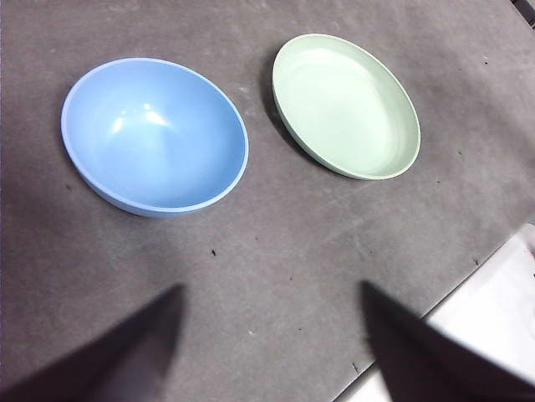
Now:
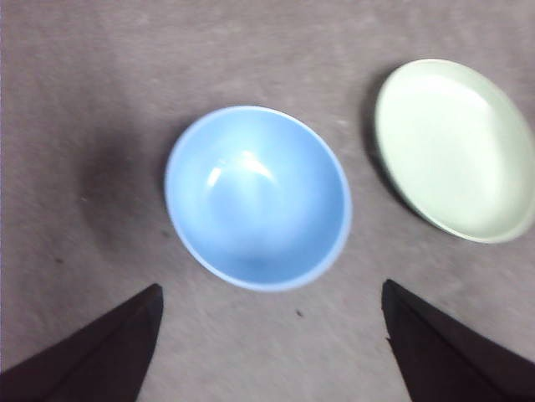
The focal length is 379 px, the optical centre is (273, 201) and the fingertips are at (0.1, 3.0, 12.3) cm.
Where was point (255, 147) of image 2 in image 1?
[156, 100]
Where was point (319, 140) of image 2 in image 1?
[218, 89]
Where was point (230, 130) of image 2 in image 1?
[128, 80]
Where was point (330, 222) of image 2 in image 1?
[232, 160]
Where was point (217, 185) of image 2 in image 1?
[119, 134]
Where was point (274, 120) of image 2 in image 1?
[172, 72]
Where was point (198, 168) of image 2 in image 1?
[98, 116]
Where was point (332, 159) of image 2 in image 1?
[231, 106]
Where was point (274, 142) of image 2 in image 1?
[174, 94]
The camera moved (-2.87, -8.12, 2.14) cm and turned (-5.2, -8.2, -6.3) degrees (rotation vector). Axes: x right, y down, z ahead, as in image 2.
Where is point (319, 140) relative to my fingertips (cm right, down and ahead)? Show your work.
Same point in image 1: (218, 89)
Lens distortion: small
Without the rotation = (218, 89) rotated by (5.2, 8.2, 6.3) degrees = (286, 49)
Parallax in y = 49 - 140 = -91 px
Pixels from centre = 49 - 201 = -152 px
Depth = (focal length · move down - pixels from centre · move ahead) / parallax = (379 · (-8.12) - (-152) · 2.14) / (-91) = (-3077.48 - (-325.28)) / (-91) = -2752.2 / (-91) = 30.2 cm
Right of the camera = (x - centre x) · depth / focal length = (319 - 273) · 30.2 / 379 = 3.7 cm
Down from the camera = (y - centre y) · depth / focal length = (140 - 201) · 30.2 / 379 = -4.9 cm
From the fingertips = (right, down, depth) - fingertips = (3.7, -4.9, 30.2) - (0.1, 3.0, 12.3) = (3.6, -7.9, 17.9) cm
Would the fingertips close on that exact spot? no
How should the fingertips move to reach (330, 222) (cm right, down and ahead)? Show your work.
Same point in image 1: (232, 160)
Lens distortion: small
Without the rotation = (232, 160) rotated by (5.2, 8.2, 6.3) degrees = (293, 124)
Parallax in y = 124 - 222 = -98 px
Pixels from centre = 124 - 201 = -77 px
Depth = (focal length · move down - pixels from centre · move ahead) / parallax = (379 · (-8.12) - (-77) · 2.14) / (-98) = (-3077.48 - (-164.78)) / (-98) = -2912.7 / (-98) = 29.7 cm
Right of the camera = (x - centre x) · depth / focal length = (330 - 273) · 29.7 / 379 = 4.5 cm
Down from the camera = (y - centre y) · depth / focal length = (222 - 201) · 29.7 / 379 = 1.6 cm
From the fingertips = (right, down, depth) - fingertips = (4.5, 1.6, 29.7) - (0.1, 3.0, 12.3) = (4.4, -1.4, 17.4) cm
Would the fingertips close on that exact spot? no
